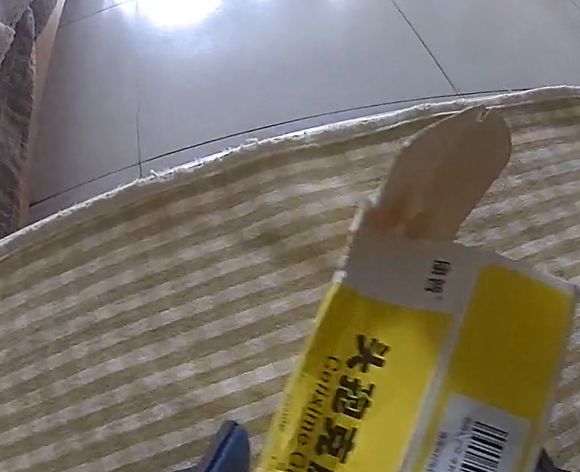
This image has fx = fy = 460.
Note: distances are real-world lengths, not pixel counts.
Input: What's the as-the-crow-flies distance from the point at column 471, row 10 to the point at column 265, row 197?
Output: 106.8 cm
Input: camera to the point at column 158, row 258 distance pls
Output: 16.2 cm
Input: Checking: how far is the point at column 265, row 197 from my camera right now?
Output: 17.1 cm
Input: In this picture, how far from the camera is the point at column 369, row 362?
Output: 9.9 cm
